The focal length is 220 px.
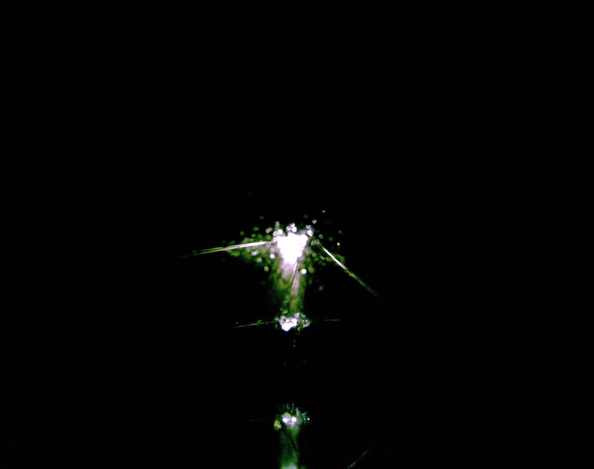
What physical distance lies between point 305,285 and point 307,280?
57 cm

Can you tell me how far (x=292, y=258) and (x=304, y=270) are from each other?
15.7 feet

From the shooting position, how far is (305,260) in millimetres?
13064

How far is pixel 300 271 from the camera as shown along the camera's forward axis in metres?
9.02

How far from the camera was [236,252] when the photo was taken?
19.0 meters

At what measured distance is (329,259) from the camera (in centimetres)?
1358

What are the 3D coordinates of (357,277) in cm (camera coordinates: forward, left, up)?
(745, -190, -147)

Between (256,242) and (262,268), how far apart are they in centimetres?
2142

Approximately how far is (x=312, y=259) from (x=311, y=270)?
4.44m

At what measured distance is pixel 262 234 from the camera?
3109 cm

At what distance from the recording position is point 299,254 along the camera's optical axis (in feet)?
56.7

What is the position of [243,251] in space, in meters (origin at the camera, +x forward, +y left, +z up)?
(20.67, 5.35, -1.66)

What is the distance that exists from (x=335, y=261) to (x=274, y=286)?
21.2 ft

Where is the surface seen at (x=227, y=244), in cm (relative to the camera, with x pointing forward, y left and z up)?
(6127, 2023, -318)

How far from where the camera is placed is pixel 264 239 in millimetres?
31040

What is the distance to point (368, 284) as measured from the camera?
617 cm

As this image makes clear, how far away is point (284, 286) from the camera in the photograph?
671 cm
